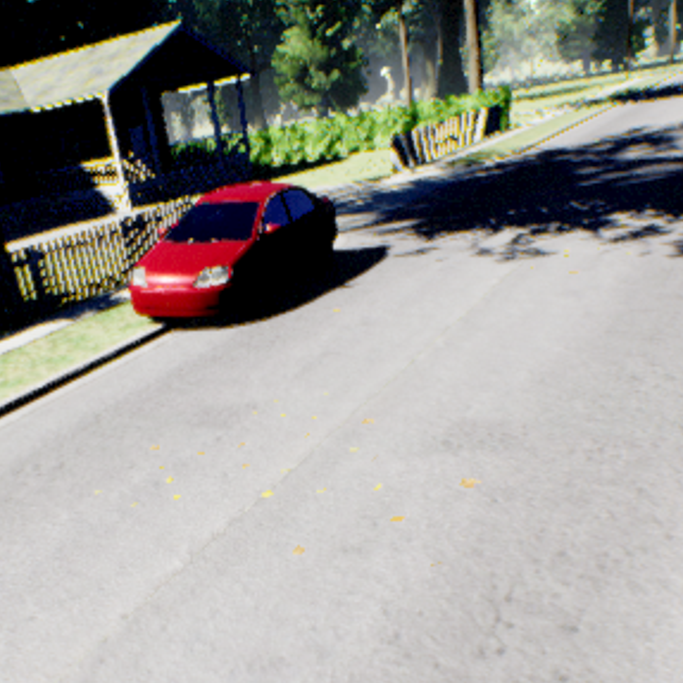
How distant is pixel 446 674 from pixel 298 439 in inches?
138

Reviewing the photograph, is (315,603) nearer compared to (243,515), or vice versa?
(315,603)

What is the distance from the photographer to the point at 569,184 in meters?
20.5

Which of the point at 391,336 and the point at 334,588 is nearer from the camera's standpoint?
the point at 334,588

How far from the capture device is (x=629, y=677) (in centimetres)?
376

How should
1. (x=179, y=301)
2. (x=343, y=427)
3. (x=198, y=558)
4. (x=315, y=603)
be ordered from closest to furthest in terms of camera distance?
(x=315, y=603)
(x=198, y=558)
(x=343, y=427)
(x=179, y=301)

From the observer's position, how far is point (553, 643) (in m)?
4.04

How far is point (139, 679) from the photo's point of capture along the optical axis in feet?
12.9

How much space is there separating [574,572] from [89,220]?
30537 millimetres

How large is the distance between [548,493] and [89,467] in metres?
4.11

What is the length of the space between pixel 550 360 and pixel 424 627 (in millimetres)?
4675

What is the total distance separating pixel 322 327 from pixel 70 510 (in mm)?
5371

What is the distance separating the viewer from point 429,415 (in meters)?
7.32

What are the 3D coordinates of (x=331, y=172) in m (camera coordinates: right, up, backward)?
(-0.69, 6.86, -35.01)

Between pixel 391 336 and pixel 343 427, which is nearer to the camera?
pixel 343 427

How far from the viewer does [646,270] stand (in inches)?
454

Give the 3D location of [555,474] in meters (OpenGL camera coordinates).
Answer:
(1.57, -1.04, -5.92)

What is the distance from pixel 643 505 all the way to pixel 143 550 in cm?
349

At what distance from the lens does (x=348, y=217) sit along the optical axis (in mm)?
20541

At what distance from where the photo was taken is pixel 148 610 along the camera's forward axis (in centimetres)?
459

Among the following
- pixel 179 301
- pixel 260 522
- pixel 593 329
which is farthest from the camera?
pixel 179 301

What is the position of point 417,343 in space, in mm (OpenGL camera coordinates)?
(854, -108, -9546)

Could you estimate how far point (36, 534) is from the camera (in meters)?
5.75
